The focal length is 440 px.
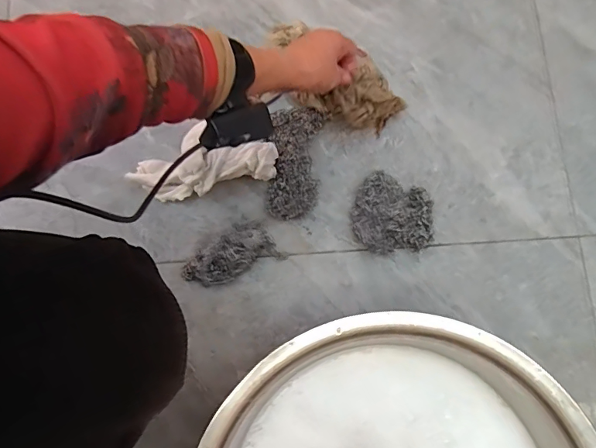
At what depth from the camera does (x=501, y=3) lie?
2.206ft

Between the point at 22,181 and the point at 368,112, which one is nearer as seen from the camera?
the point at 22,181

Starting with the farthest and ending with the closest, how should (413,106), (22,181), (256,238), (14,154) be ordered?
1. (413,106)
2. (256,238)
3. (22,181)
4. (14,154)

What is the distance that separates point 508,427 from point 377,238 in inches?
10.22

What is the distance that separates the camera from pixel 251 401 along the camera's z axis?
1.431ft

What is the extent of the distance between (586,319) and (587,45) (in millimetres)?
402

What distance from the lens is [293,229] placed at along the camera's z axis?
1.975 ft

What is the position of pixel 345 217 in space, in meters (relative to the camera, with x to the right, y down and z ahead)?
(0.066, -0.009, 0.611)

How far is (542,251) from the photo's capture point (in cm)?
60.2

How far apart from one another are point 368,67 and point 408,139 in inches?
4.50

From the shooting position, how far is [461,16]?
664mm

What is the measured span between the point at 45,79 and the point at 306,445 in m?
0.431

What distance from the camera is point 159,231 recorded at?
0.608m

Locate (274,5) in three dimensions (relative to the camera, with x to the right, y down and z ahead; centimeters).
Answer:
(-3.6, -32.9, 66.7)

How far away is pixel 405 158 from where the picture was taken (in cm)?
62.8

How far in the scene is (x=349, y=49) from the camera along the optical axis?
532mm

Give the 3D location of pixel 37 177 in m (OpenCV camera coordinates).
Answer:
(-0.150, -0.027, 0.256)

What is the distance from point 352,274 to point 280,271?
97mm

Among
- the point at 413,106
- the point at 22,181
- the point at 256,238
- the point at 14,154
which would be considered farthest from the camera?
the point at 413,106

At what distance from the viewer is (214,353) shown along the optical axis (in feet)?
1.899

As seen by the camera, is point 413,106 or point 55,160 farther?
point 413,106

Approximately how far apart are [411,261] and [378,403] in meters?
0.190
